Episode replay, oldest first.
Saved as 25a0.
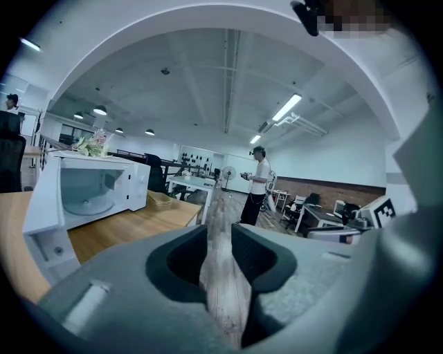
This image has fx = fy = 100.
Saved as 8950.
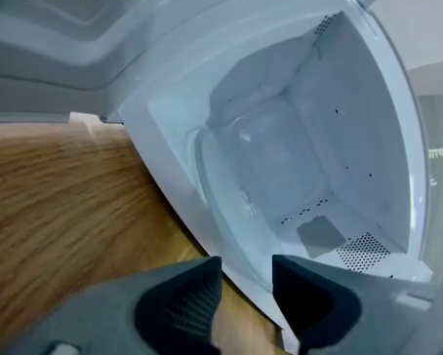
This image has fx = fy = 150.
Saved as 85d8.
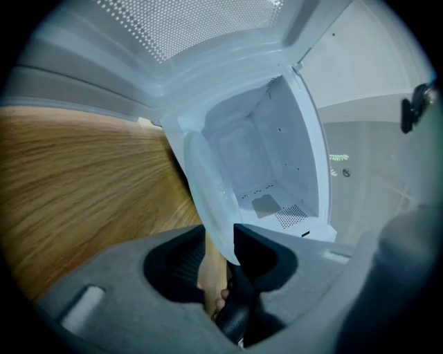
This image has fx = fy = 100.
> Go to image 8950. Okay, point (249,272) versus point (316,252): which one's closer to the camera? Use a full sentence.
Weighing point (249,272) against point (316,252) for camera distance, the nearer is point (249,272).
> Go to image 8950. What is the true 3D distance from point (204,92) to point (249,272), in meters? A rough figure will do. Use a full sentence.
The segment joining point (204,92) and point (249,272) has a length of 0.2 m.
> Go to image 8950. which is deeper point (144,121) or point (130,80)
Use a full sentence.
Comparing point (144,121) with point (130,80), the object at greater depth is point (144,121).
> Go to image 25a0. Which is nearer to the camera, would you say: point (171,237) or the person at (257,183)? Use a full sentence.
In the comparison between point (171,237) and the person at (257,183), the closer to the camera is point (171,237).
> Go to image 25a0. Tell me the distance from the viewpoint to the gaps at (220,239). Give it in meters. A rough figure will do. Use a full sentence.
The gaps at (220,239) has a depth from the camera of 1.5 m.
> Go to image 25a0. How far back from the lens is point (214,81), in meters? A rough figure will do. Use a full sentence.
The camera is separated from point (214,81) by 2.4 m.
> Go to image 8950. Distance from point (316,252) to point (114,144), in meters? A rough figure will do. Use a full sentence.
distance from point (114,144) to point (316,252) is roughly 0.3 m
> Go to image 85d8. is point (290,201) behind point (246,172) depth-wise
No.
